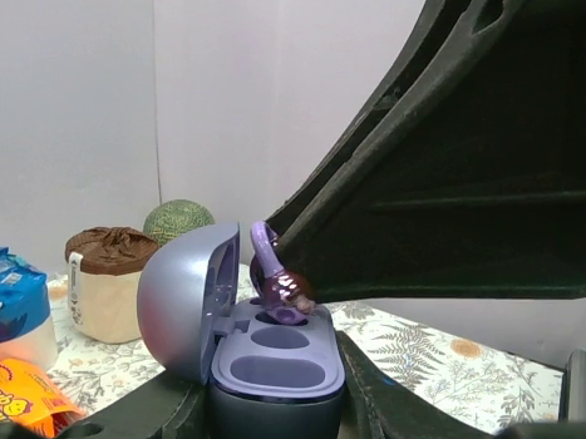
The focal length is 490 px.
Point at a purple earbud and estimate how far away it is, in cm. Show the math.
Location: (284, 290)
Endpoints: (252, 244), (302, 320)
Size in the image = sqrt((302 - 252)^2 + (320 - 244)^2) = 91 px
Physical size ≈ 2.3 cm
Distance from the camera = focal length * physical size / size in the image = 490 * 2.3 / 91 = 12.4 cm
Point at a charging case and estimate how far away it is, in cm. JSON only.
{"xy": [272, 375], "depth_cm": 10.0}
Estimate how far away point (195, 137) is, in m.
0.86
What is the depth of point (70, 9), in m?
0.68
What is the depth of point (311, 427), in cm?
9.0
